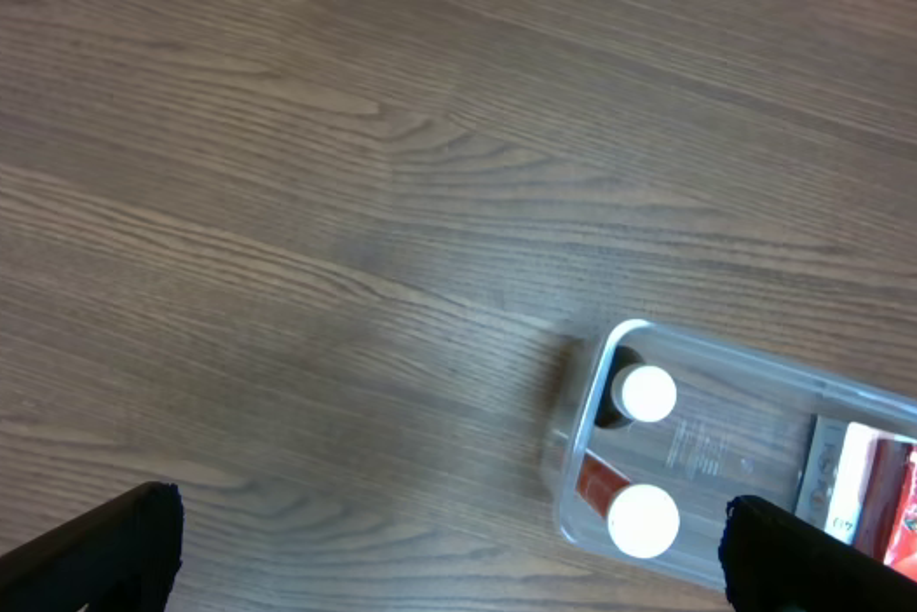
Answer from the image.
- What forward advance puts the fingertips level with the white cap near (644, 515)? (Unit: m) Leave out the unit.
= 0.126
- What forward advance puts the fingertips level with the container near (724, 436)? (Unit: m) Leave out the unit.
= 0.263
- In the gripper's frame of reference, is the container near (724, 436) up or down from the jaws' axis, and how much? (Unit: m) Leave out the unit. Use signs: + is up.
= -0.190
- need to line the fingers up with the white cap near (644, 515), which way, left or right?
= right
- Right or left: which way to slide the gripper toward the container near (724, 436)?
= right
